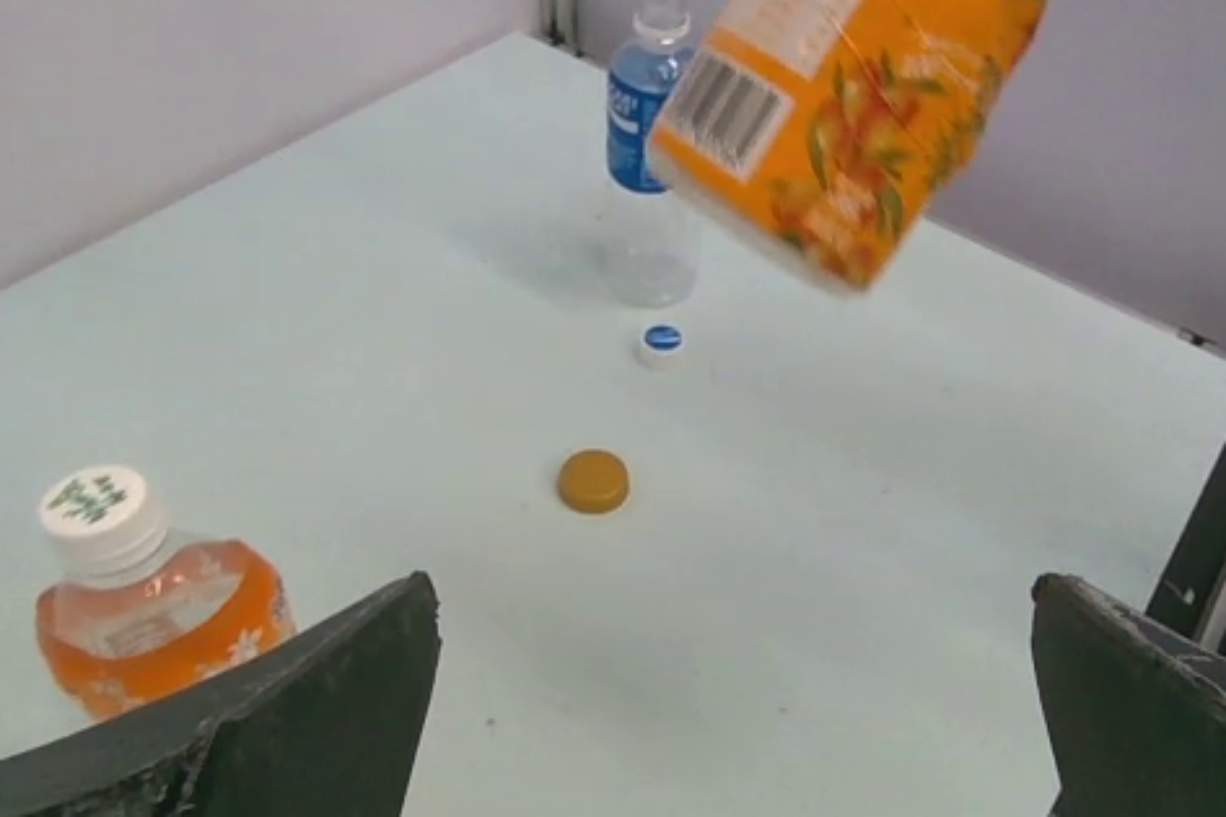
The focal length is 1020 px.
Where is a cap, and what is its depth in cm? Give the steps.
Location: (99, 514)
Edges: (79, 473), (126, 566)
Size in pixels = sqrt((126 - 79)^2 + (566 - 473)^2) = 104 px
Physical size ≈ 3.1 cm
Depth = focal length * physical size / size in pixels = 1020 * 3.1 / 104 = 30.4 cm
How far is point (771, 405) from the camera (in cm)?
64.9
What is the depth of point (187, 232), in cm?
70.0
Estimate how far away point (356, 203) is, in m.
0.740
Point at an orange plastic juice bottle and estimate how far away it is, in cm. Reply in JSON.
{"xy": [843, 81], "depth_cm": 20.0}
